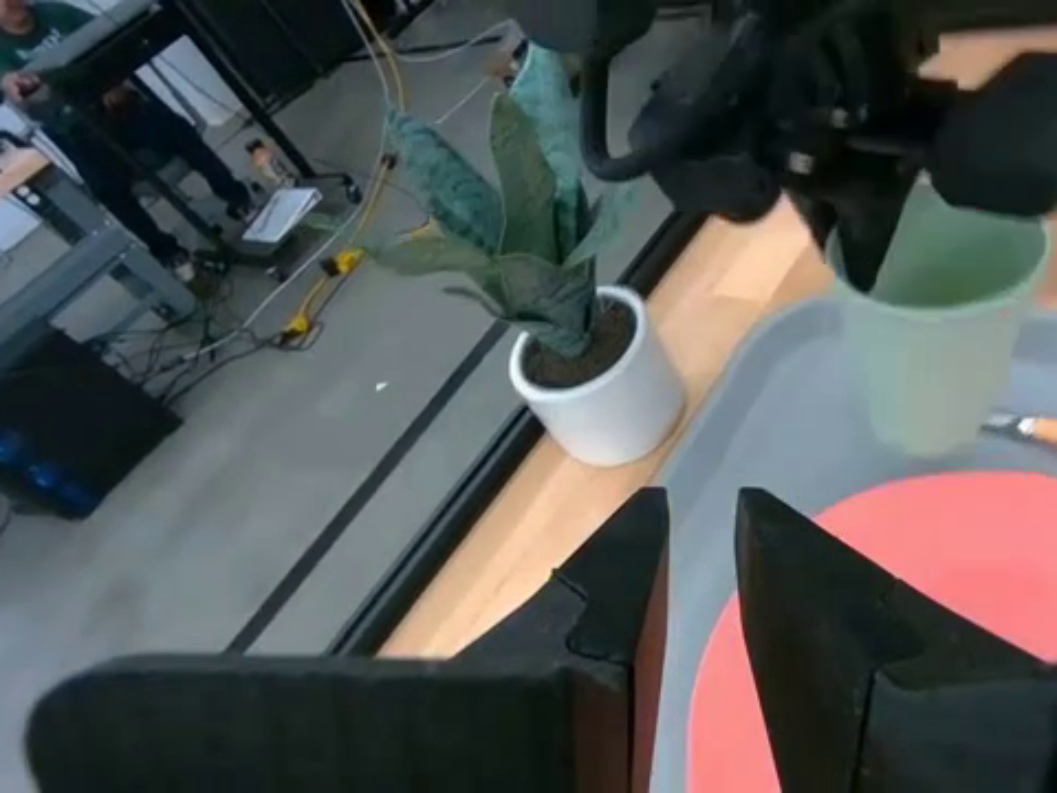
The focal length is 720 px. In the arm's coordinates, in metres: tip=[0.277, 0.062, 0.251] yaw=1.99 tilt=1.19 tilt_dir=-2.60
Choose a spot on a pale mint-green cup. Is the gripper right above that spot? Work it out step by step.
Pale mint-green cup: pixel (939, 316)
Where the gripper would land: below the picture
Error right in the picture ≈ 0.078 m
Error up in the picture ≈ 0.143 m
Picture right, in the arm's axes = (cos(yaw), sin(yaw)) = (cos(1.99), sin(1.99)) = (-0.407, 0.913)
Picture up, in the arm's axes = (-sin(yaw), cos(yaw)) = (-0.913, -0.407)
Move = error right · picture right + error up · picture up = 0.078 · (-0.407, 0.913) + 0.143 · (-0.913, -0.407) = (-0.162, 0.013) m
New position = tip + move = (0.277, 0.062) + (-0.162, 0.013) = (0.115, 0.075) m
Length of the move = √((-0.162)² + 0.013²) = 0.163 m
Lined up (within 0.02 m)? 0.163 ≥ 0.02, so no
